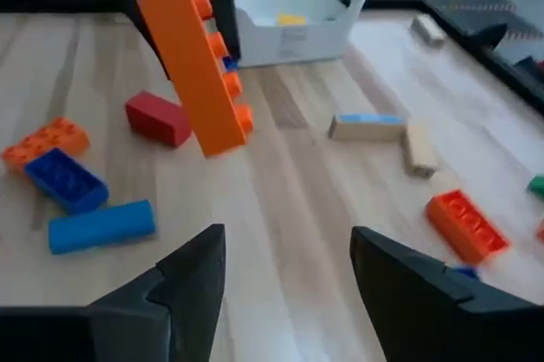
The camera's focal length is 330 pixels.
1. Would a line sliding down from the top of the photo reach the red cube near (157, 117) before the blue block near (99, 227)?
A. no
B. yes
B.
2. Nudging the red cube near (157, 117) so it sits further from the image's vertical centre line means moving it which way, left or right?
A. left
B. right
A.
